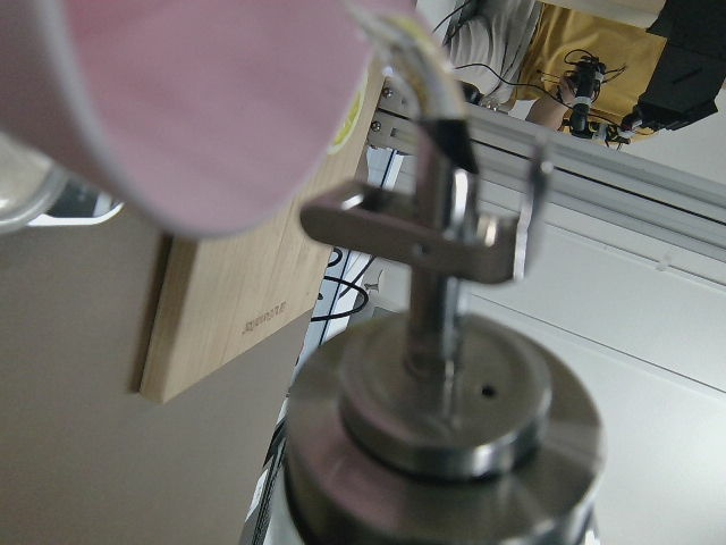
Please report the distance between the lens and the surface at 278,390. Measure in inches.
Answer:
22.9 inches
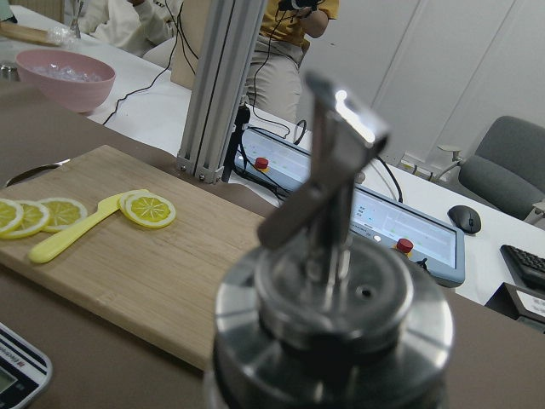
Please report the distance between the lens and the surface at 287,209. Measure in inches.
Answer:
4.9 inches
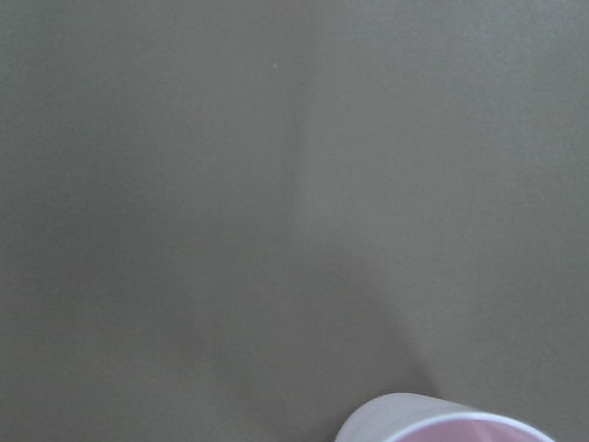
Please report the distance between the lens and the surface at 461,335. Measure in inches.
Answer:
8.9 inches
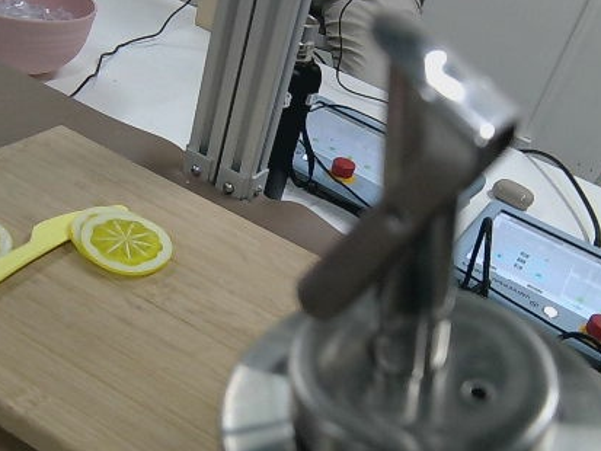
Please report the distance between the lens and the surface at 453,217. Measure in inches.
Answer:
4.7 inches
